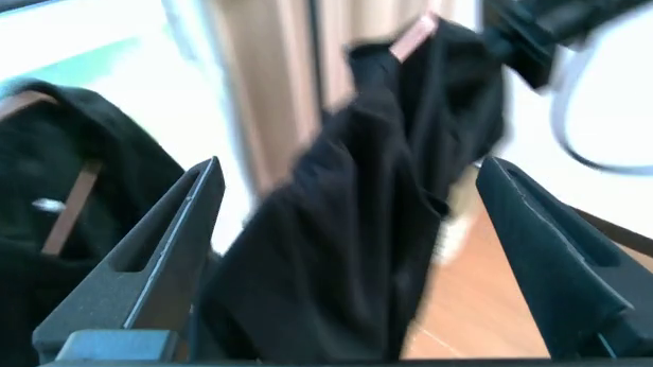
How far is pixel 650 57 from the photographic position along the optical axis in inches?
39.66

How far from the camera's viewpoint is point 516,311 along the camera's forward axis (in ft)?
4.037

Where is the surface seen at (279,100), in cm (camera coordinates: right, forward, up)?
(-10.5, 76.9, 18.6)

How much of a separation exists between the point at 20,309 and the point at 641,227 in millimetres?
1770

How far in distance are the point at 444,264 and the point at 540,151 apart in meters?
0.602

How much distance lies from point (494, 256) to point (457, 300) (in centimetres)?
26.7

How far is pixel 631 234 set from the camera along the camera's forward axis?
1323mm

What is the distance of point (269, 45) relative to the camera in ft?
2.252

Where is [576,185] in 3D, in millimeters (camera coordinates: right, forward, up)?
(1004, 1367, -7)

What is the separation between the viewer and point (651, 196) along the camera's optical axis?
121.5cm

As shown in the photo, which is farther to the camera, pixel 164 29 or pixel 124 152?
pixel 164 29

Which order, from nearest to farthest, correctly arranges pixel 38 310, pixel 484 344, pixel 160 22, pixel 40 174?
pixel 38 310, pixel 40 174, pixel 160 22, pixel 484 344

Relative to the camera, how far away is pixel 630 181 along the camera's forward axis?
1231 mm

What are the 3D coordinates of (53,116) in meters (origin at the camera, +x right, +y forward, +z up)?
(-0.285, 0.357, 0.070)

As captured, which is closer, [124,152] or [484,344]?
[124,152]

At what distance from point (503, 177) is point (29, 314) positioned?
34.5 centimetres

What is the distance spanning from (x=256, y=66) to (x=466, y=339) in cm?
110.8

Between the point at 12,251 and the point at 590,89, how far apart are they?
1.479 metres

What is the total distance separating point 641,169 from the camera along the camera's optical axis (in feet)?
3.878

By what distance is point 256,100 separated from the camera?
0.738 metres

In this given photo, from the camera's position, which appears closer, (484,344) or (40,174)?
(40,174)

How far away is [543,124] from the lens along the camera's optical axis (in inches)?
51.63

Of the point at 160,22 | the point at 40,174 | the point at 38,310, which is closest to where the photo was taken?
the point at 38,310
